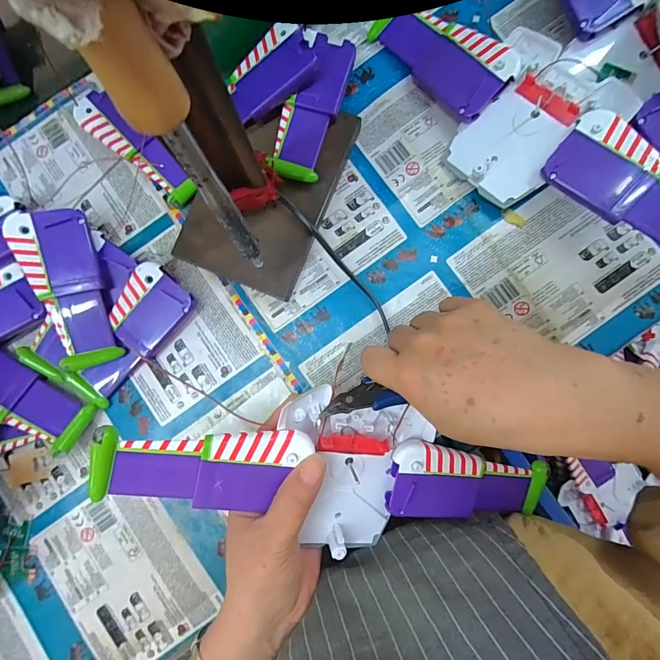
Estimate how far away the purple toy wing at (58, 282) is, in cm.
28.2
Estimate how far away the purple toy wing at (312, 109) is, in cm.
28.4
